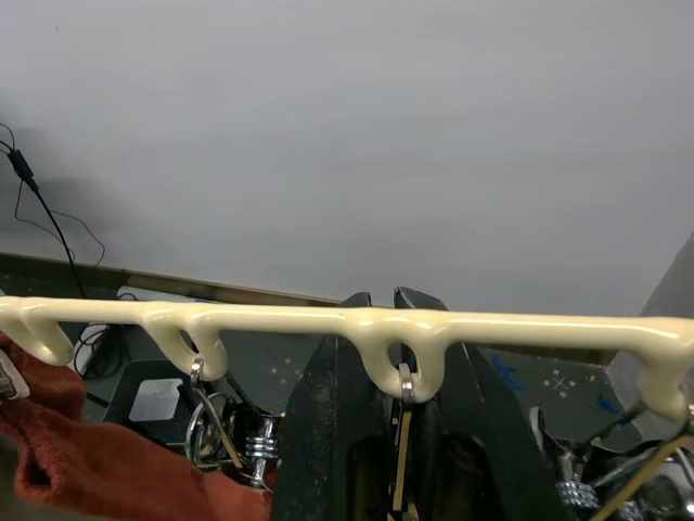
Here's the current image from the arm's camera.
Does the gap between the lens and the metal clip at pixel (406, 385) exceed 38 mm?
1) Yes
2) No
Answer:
1
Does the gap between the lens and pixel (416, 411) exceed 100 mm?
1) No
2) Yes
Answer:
1
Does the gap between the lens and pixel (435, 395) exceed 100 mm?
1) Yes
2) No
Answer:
2
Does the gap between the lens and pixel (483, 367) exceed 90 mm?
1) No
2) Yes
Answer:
1
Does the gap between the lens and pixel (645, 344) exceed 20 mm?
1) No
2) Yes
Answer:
2
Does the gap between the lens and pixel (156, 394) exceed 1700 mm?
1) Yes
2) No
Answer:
2
